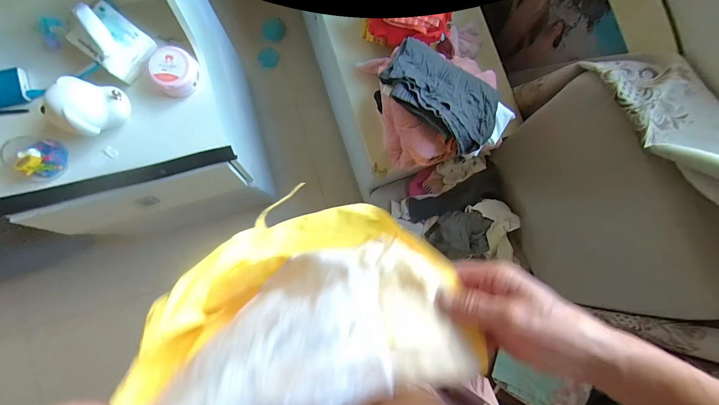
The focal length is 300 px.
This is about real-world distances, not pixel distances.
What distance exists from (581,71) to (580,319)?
72.3 cm

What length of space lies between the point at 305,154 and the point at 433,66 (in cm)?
72.3

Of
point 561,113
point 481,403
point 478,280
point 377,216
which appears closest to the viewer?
point 478,280

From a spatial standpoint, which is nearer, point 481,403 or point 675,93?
point 481,403

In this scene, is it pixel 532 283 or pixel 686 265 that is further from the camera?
pixel 686 265

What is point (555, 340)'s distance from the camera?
209 mm

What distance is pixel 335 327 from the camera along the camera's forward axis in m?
0.251

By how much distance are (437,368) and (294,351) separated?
0.113 m

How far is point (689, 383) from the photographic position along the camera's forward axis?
0.206 meters

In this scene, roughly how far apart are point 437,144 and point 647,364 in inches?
22.72

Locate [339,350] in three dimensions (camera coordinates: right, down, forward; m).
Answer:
(-0.016, 0.115, 0.237)

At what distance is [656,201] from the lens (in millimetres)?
646

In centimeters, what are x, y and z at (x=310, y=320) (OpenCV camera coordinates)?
(-4.2, 10.2, 26.3)

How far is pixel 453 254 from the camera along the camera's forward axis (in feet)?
3.025

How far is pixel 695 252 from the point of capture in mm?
575

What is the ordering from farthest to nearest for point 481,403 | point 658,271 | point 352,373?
point 658,271
point 481,403
point 352,373

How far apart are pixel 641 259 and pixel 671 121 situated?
0.324 metres

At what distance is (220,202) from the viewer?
1.391 m

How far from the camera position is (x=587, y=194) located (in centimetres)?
83.0

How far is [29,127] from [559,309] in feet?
3.346

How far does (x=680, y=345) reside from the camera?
598mm

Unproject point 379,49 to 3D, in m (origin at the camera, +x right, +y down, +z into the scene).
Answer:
(0.062, -0.469, 0.934)

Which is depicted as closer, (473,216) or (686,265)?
(686,265)
